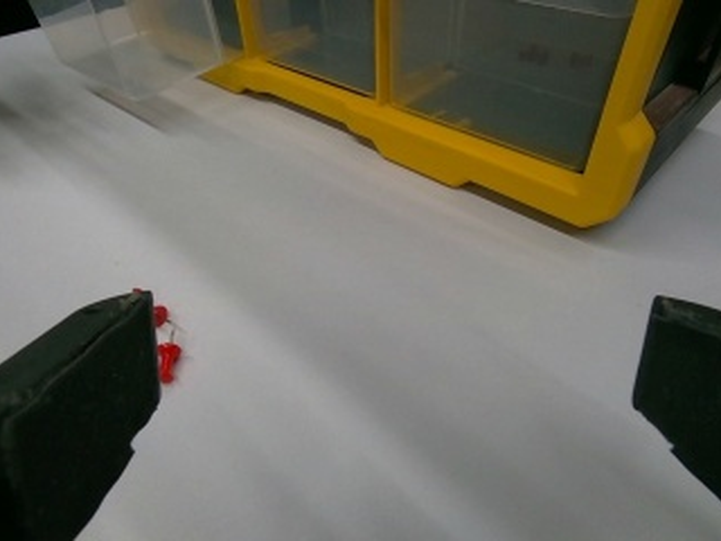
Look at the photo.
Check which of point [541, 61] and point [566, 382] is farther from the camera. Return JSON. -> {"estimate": "point [541, 61]"}
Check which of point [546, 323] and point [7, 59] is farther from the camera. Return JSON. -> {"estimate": "point [7, 59]"}
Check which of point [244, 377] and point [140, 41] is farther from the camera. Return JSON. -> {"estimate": "point [140, 41]"}
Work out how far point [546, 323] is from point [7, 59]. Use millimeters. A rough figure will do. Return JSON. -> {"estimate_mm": 520}
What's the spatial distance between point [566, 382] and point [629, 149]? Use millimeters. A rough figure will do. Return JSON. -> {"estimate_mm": 91}
